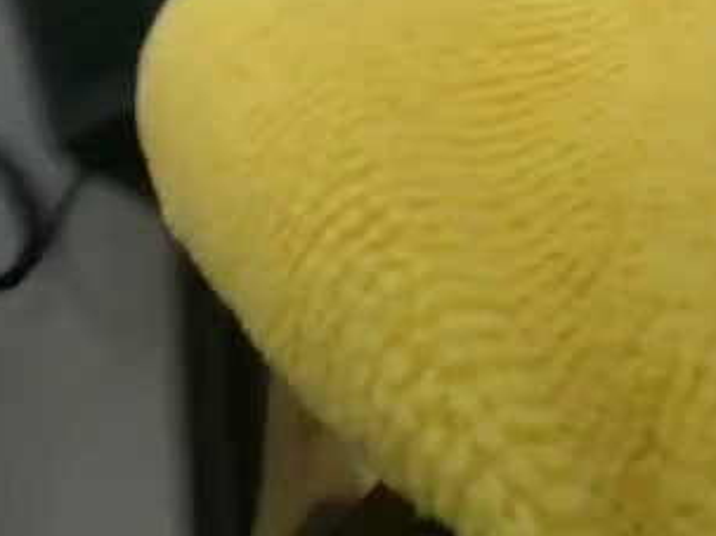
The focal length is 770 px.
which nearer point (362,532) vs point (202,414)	point (362,532)
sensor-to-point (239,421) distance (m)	0.259
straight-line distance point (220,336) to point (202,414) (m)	0.027
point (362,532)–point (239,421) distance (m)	0.205
